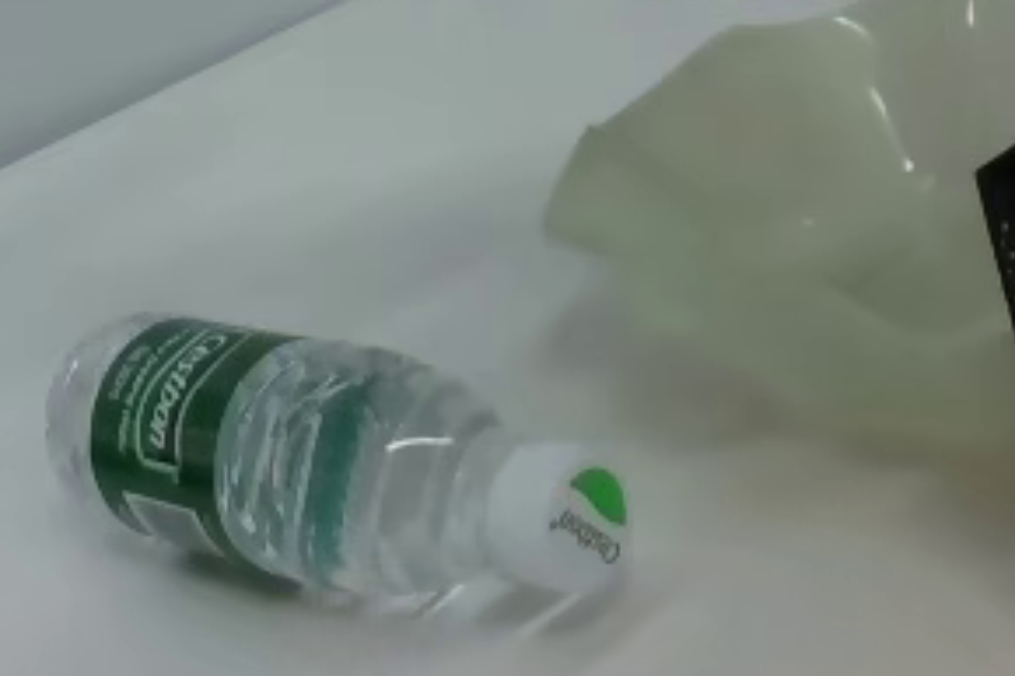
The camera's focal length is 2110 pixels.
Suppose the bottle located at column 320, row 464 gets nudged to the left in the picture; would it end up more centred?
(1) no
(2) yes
(1) no
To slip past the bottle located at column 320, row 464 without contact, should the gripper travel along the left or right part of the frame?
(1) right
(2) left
(1) right
